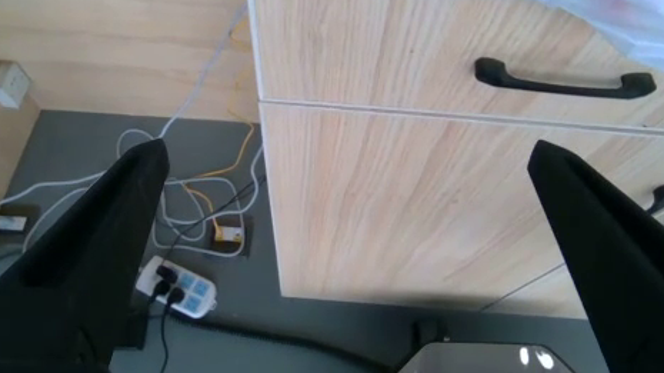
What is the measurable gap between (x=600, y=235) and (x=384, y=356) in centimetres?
98.5

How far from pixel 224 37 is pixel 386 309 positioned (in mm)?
666

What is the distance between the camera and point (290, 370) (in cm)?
99.9

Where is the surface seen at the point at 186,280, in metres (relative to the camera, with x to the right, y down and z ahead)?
(-0.317, 0.204, 1.028)

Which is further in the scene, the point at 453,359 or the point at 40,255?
the point at 453,359

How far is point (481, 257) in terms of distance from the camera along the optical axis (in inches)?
28.88

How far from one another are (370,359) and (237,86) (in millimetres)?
659

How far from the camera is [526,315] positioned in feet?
3.423

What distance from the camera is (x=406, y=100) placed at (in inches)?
15.42

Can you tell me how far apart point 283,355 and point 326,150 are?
2.215 feet

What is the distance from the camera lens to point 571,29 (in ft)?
1.035

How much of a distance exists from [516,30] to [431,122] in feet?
0.374

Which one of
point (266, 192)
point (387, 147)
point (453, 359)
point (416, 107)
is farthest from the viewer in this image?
point (266, 192)

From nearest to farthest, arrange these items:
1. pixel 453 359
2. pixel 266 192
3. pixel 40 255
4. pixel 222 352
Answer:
pixel 40 255, pixel 453 359, pixel 222 352, pixel 266 192

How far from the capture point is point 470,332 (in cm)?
106.6

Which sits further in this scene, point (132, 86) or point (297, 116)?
point (132, 86)

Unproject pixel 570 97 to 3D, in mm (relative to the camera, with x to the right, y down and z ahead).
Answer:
(186, -70, 380)

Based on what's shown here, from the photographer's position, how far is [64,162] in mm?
1117

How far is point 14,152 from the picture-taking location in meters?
1.095

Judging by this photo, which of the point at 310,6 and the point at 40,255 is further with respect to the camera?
the point at 310,6

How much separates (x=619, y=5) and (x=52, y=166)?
1.189m

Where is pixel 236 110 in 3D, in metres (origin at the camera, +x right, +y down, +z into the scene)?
(-0.235, -0.183, 1.147)

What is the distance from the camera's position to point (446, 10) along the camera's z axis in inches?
12.02
